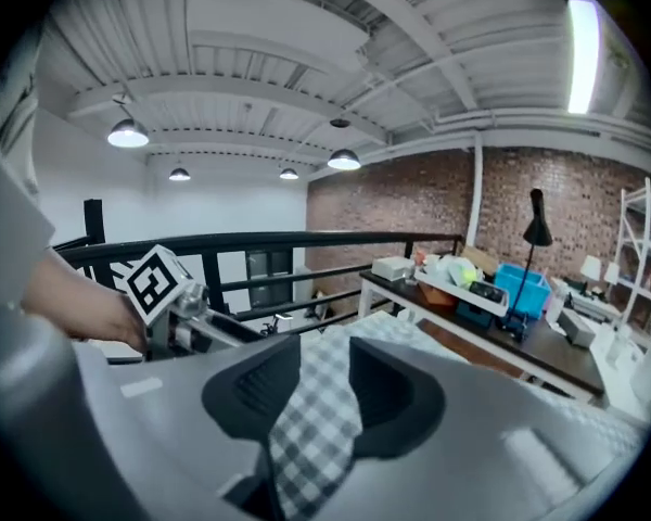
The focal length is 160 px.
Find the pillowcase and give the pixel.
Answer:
(314, 434)

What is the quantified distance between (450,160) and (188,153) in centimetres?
680.6

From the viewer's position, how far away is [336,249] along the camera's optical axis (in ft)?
16.60

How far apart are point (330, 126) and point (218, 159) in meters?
3.85

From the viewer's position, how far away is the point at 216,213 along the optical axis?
477.8 centimetres

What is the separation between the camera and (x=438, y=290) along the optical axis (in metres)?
0.59

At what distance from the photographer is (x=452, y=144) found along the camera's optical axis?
6.243 feet

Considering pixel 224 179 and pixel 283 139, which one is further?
pixel 224 179

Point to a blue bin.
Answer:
(514,288)

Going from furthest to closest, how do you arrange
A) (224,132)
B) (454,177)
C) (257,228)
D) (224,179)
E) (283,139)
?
1. (257,228)
2. (224,179)
3. (283,139)
4. (224,132)
5. (454,177)

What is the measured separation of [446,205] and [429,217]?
1.208 feet

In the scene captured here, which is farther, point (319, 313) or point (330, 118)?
point (319, 313)

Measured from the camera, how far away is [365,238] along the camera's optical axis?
3.219ft

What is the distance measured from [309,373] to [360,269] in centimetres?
81.1

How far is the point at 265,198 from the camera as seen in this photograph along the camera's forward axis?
5529 mm

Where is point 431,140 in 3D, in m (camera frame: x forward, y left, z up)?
(2.104, -1.791, 2.014)

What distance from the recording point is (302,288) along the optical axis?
6954 millimetres

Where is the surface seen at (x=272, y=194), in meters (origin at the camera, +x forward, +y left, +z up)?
(5.642, 1.943, 2.431)

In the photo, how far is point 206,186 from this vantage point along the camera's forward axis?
4.34 m
